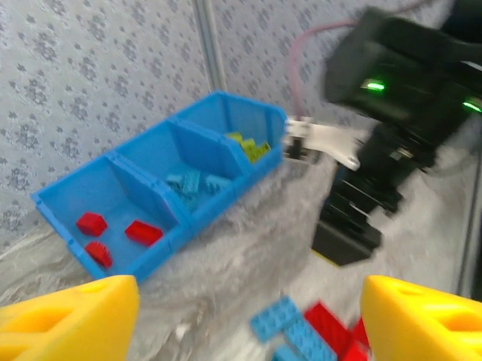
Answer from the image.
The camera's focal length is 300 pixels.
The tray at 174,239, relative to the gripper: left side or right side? left
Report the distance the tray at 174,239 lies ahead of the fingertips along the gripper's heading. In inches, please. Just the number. 12.5
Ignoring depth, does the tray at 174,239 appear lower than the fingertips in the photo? no
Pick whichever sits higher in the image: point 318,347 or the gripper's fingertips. the gripper's fingertips
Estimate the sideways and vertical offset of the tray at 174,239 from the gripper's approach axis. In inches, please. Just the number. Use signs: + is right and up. (-4.6, -8.5)
